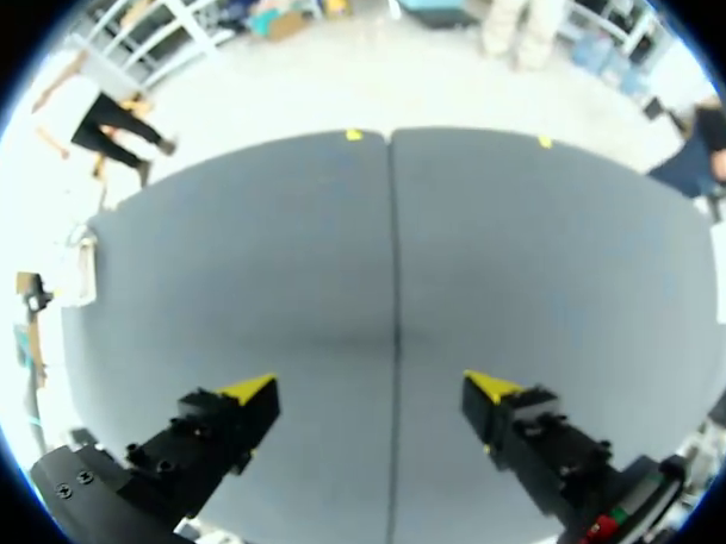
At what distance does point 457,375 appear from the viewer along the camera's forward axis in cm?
23.5

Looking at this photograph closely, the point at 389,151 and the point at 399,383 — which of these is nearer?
the point at 399,383

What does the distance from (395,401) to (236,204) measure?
306 millimetres

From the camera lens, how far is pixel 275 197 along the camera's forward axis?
0.288 meters

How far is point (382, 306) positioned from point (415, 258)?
6.0 centimetres

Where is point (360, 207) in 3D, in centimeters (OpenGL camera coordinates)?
(-0.3, 7.0, -27.2)

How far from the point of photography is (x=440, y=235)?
257mm

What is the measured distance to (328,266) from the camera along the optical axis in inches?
10.54

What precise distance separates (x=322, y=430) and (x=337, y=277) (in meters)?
0.174

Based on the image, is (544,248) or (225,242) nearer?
(544,248)

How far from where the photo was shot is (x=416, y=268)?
256mm

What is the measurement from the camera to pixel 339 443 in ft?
0.783

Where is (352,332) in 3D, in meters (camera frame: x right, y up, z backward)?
(-0.011, -0.062, -0.255)

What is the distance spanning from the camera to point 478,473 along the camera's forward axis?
0.690 feet

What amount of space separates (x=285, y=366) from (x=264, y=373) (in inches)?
1.24

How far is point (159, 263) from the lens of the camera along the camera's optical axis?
0.306 m

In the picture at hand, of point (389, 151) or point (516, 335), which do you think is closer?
point (516, 335)

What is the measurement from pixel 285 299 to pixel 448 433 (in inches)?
9.28

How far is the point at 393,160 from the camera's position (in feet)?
0.903

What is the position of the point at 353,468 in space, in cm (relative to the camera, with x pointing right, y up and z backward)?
(-1.3, -22.9, -23.2)

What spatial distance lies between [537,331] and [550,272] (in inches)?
2.78
